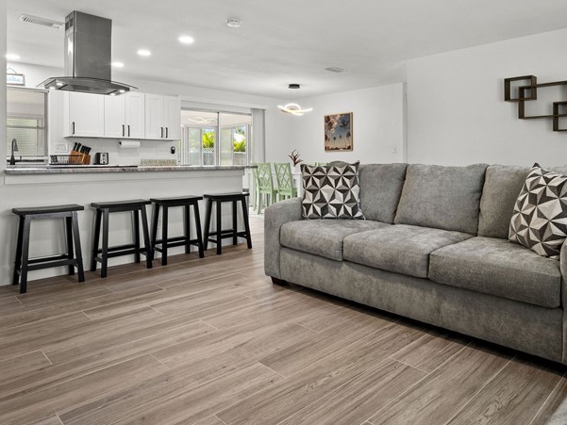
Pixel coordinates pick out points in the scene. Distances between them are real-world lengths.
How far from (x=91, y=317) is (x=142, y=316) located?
32cm

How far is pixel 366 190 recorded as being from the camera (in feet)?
11.5

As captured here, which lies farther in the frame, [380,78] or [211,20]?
[380,78]

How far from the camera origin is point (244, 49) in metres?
5.57

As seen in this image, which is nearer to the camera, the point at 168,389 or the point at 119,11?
the point at 168,389

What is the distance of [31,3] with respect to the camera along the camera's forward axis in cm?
411

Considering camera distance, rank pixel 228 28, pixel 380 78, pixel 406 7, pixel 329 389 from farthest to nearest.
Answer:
pixel 380 78 → pixel 228 28 → pixel 406 7 → pixel 329 389

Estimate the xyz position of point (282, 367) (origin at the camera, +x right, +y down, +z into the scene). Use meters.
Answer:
(0.01, 0.74, 2.22)

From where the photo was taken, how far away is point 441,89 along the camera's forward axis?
545 centimetres

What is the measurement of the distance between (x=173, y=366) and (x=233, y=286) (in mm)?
1317

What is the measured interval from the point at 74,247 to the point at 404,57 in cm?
455

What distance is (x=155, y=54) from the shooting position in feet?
19.5

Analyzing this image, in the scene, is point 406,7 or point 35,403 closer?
point 35,403

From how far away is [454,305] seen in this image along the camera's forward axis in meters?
2.34

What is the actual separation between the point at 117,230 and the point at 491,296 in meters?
3.58

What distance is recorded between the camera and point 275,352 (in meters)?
2.38

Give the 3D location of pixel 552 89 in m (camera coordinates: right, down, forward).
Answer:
(2.99, -1.37, 4.37)

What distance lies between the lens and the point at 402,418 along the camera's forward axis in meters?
1.74

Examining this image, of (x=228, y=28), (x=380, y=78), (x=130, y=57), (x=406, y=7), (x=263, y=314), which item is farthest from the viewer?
(x=380, y=78)

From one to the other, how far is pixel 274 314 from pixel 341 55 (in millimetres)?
4093

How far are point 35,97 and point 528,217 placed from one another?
269 inches

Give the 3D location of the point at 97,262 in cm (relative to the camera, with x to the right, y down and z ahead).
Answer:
(-168, 43, 441)

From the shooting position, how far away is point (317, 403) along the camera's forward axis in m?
1.89
